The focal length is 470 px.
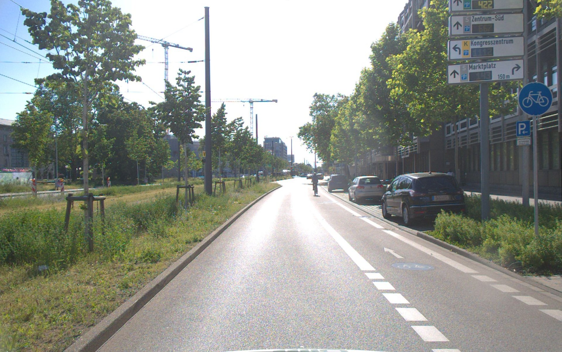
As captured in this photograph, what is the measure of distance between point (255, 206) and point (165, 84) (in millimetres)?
7370

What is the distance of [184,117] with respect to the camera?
1922 cm

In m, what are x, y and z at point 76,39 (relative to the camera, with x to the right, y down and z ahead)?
(-4.20, -2.56, 9.52)

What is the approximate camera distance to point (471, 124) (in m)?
37.8

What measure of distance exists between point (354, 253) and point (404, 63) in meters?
12.3

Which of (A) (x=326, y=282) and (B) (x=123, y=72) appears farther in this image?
(B) (x=123, y=72)

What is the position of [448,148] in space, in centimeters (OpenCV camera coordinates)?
(1579, -223, 4579)

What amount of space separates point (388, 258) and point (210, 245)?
3957 mm

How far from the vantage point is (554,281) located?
23.8ft

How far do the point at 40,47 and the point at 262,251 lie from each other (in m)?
5.50

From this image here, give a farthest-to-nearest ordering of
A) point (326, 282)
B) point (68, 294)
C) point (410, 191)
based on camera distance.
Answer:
point (410, 191) > point (326, 282) > point (68, 294)

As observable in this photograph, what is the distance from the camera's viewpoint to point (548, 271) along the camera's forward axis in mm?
7858

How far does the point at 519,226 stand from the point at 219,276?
5.80 m

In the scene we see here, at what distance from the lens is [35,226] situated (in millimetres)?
9219

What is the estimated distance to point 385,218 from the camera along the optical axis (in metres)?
18.0

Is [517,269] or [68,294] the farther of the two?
[517,269]

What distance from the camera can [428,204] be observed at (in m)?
14.8

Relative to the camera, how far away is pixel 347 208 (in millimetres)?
23282

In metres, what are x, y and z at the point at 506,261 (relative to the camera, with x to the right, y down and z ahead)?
(4.07, 1.55, 8.71)

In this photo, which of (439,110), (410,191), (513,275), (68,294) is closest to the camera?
(68,294)

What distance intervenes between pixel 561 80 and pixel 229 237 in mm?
20026

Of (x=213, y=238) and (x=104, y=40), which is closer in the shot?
(x=104, y=40)

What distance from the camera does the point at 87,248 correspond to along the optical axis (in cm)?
869
